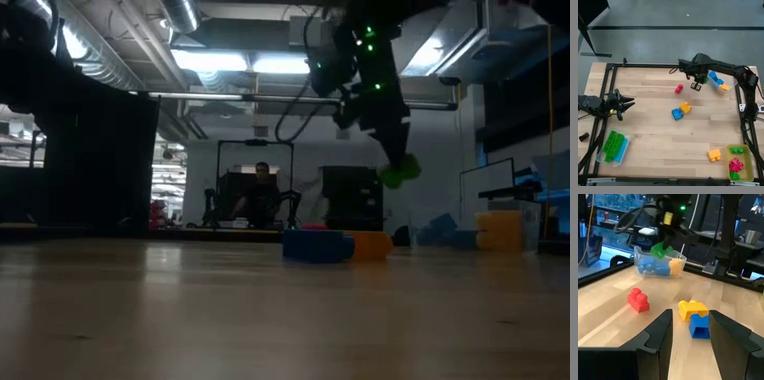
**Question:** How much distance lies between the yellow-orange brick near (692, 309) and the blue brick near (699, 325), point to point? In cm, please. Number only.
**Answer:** 6.4

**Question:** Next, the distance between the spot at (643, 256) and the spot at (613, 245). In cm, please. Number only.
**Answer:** 319.7

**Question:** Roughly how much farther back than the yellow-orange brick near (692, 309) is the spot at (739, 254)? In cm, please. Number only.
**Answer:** 58.8

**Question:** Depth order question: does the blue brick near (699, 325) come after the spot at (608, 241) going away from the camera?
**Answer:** no

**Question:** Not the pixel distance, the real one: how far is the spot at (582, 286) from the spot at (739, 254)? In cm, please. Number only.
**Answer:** 86.7

